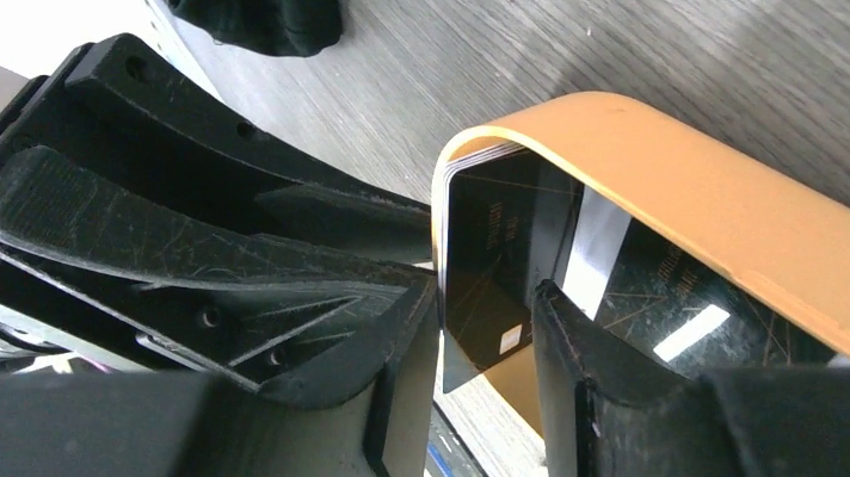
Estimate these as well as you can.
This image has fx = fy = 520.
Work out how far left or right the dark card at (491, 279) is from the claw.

right 0.2 centimeters

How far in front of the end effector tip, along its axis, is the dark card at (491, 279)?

0.7 centimeters

